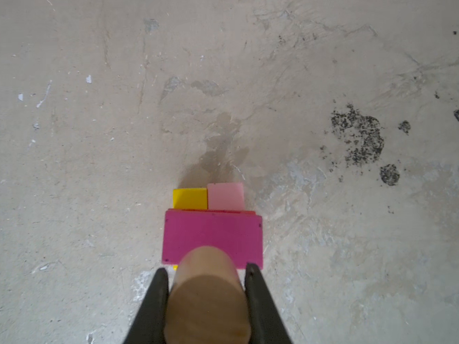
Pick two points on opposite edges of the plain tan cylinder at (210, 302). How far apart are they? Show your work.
Physical size ≈ 2.5 cm
Edge pixels: (167, 302), (246, 302)
Size in the image = 246 − 167 = 79 px
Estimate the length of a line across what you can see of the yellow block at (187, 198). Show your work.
Physical size ≈ 2.8 cm
Edge pixels: (173, 198), (207, 198)
Size in the image = 207 − 173 = 34 px
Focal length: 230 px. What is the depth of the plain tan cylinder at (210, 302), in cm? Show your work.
Distance from the camera = focal length × physical size ÷ size in the image = 230 × 2.5 ÷ 79 = 7.3 cm
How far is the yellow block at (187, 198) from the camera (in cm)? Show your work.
Distance from the camera = focal length × physical size ÷ size in the image = 230 × 2.8 ÷ 34 = 18.9 cm
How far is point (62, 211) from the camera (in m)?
0.219
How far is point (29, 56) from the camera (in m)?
0.251
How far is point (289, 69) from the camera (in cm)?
24.2
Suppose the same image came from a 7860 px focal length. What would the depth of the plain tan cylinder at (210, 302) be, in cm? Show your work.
Distance from the camera = focal length × physical size ÷ size in the image = 7860 × 2.5 ÷ 79 = 248.7 cm
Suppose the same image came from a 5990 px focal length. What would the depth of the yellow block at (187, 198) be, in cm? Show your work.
Distance from the camera = focal length × physical size ÷ size in the image = 5990 × 2.8 ÷ 34 = 493.3 cm
